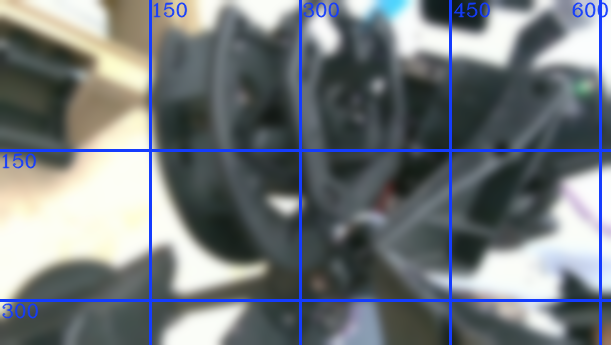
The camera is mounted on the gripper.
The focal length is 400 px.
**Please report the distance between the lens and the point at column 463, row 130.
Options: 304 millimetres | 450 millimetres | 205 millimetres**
205 millimetres

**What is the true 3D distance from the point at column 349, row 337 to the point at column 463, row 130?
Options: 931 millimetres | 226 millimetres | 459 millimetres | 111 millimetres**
459 millimetres

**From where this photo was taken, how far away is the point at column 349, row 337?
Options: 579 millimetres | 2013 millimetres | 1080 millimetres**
579 millimetres

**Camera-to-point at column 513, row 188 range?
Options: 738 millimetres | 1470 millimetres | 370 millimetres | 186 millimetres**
186 millimetres

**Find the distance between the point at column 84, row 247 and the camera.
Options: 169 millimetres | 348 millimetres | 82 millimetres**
348 millimetres

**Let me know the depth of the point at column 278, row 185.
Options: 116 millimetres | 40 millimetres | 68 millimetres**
116 millimetres

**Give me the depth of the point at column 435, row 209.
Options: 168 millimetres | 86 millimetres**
168 millimetres

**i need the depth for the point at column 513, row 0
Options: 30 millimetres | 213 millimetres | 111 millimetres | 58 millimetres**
213 millimetres

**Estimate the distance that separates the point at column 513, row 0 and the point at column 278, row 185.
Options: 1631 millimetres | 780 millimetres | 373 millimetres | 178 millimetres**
178 millimetres

